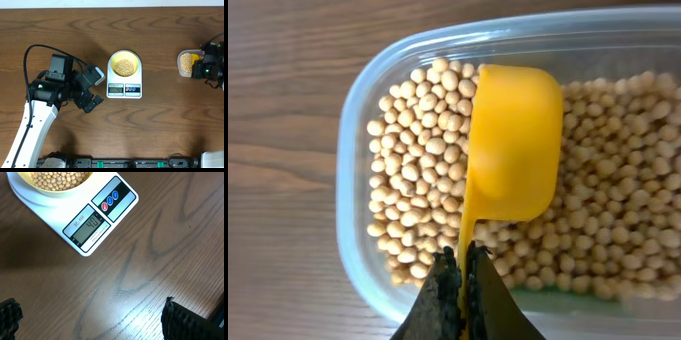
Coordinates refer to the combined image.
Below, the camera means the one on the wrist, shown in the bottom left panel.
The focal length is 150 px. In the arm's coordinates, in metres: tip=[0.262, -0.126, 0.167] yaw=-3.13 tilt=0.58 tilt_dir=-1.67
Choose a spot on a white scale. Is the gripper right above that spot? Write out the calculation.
White scale: pixel (96, 218)
Going straight down, the gripper lands at: (84, 287)
Offset right in the picture: about 0.017 m
Offset up in the picture: about 0.118 m
Picture right, in the arm's axes = (cos(yaw), sin(yaw)) = (cos(-3.13), sin(-3.13)) = (-1.000, -0.012)
Picture up, in the arm's axes = (-sin(yaw), cos(yaw)) = (0.012, -1.000)
Move = offset right * picture right + offset up * picture up = 0.017 * (-1.000, -0.012) + 0.118 * (0.012, -1.000) = (-0.016, -0.118) m
Goal = tip + move = (0.262, -0.126) + (-0.016, -0.118) = (0.246, -0.244) m
Distance to move = sqrt((-0.016)^2 + (-0.118)^2) = 0.119 m
Lined up (within 0.02 m)? 0.119 >= 0.02, so no
